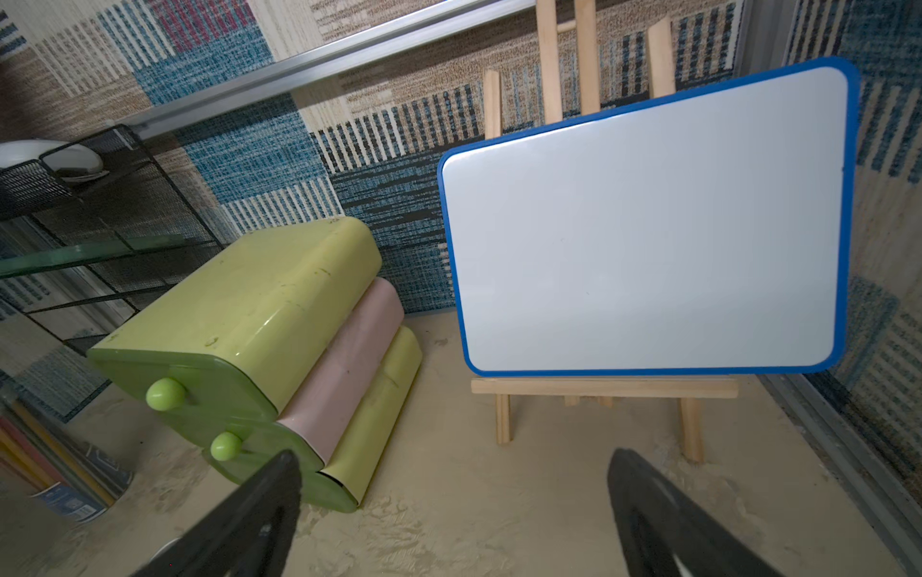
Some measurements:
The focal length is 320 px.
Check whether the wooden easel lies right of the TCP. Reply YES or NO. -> YES
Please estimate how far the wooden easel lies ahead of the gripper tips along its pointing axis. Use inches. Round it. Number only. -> 6
